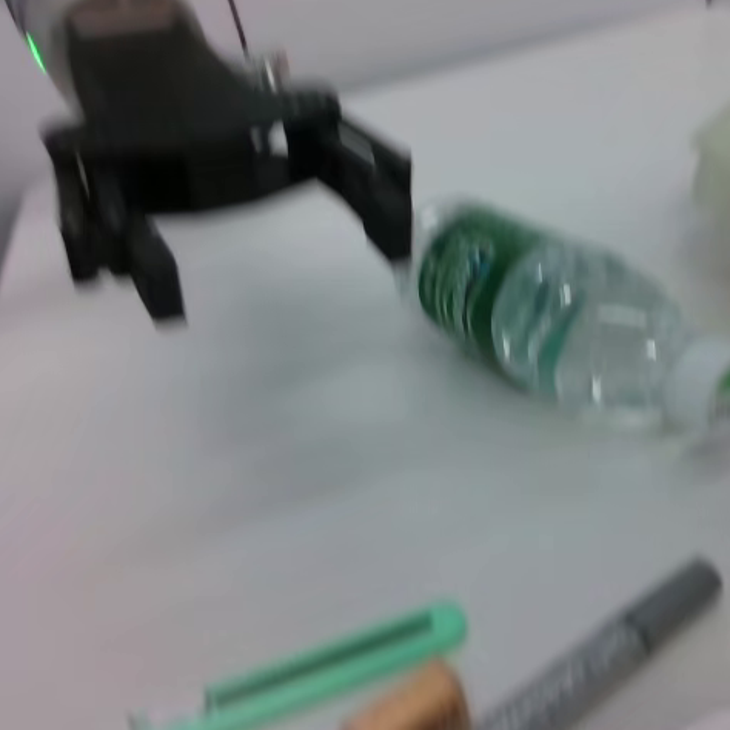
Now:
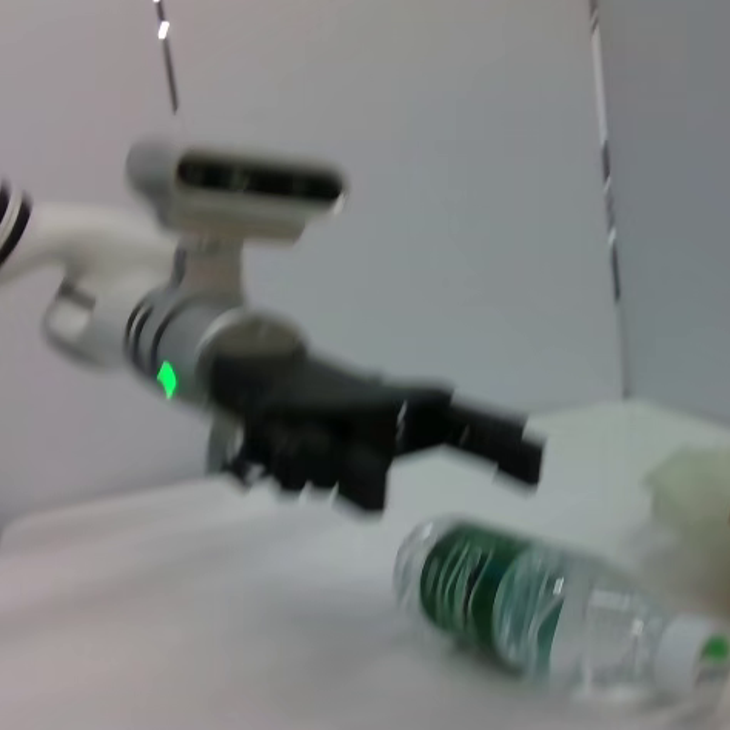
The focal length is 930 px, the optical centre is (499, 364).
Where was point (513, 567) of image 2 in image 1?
[511, 274]
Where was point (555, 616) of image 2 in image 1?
[561, 332]
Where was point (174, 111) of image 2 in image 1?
out of view
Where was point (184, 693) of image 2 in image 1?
[181, 397]
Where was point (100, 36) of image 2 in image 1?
out of view
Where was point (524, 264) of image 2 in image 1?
out of view
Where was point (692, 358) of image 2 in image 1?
out of view
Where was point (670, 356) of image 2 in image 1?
out of view
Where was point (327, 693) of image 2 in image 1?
[324, 401]
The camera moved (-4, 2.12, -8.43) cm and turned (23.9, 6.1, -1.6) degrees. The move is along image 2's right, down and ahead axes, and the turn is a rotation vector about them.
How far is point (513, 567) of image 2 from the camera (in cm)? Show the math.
Match in image 1: (511, 274)
Lens distortion: small
With the camera's turn undone = (511, 274) rotated by (-23.9, -6.1, 1.6) degrees = (405, 673)
Parallax in x = 405 − 513 = -108 px
Pixels from centre = 405 − 499 = -94 px
Depth = (focal length × move right − pixels from centre × move ahead) / parallax = (930 × (-4) − (-94) × (-8.43)) / (-108) = (-3720 − 792.42) / (-108) = -4512.42 / (-108) = 41.8 cm
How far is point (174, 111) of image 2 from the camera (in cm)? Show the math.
Match in image 1: out of view, so can't triangulate
Depth ≈ 82.0 cm
